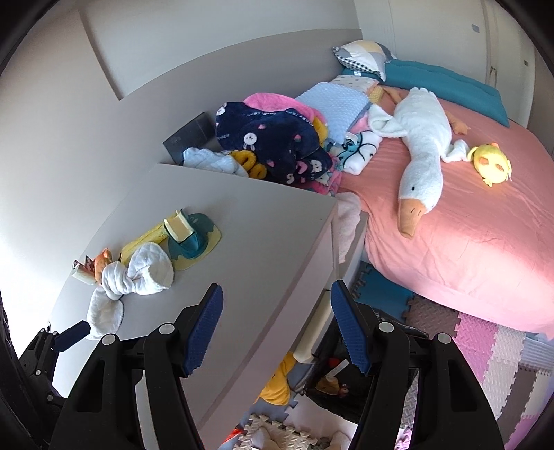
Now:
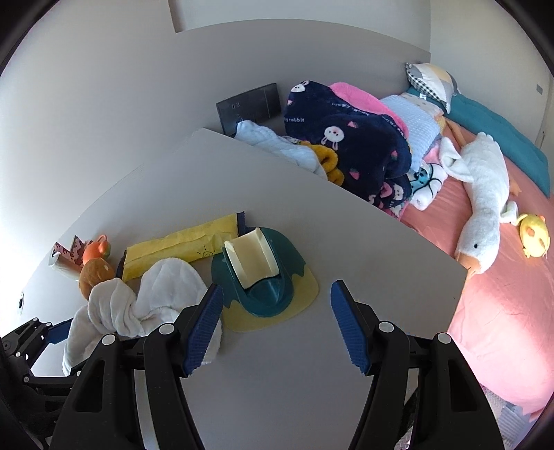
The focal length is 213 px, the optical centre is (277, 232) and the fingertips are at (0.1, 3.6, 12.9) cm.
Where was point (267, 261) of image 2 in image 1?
[185, 226]
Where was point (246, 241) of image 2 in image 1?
[175, 219]
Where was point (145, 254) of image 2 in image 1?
[132, 247]
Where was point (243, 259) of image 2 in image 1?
[173, 226]
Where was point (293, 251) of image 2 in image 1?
[209, 221]
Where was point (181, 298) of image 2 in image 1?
[151, 259]
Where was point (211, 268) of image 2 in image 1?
[168, 243]
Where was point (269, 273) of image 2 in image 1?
[189, 232]
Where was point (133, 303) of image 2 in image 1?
[126, 271]
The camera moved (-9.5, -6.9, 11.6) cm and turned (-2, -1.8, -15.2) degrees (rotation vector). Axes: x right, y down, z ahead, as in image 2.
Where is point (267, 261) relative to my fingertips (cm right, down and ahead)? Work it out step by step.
In image 1: (185, 226)
Lens distortion: too large to triangulate
Depth by eye: about 13.9 cm
Right of the camera = (x - centre x) * depth / focal length = (267 - 277) * 13.9 / 213 = -0.7 cm
Down from the camera = (y - centre y) * depth / focal length = (261 - 232) * 13.9 / 213 = 1.9 cm
Offset = (right, down, depth) - fingertips = (-0.7, 1.9, 13.9) - (0.1, 3.6, 12.9) = (-0.8, -1.7, 1.0) cm
Would closing now pinch that exact spot? maybe
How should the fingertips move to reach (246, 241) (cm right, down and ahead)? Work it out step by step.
In image 1: (175, 219)
Lens distortion: too large to triangulate
Depth by eye: about 14.0 cm
Right of the camera = (x - centre x) * depth / focal length = (246 - 277) * 14.0 / 213 = -2.0 cm
Down from the camera = (y - centre y) * depth / focal length = (241 - 232) * 14.0 / 213 = 0.6 cm
Offset = (right, down, depth) - fingertips = (-2.0, 0.6, 14.0) - (0.1, 3.6, 12.9) = (-2.1, -3.0, 1.1) cm
Would closing now pinch that exact spot? no
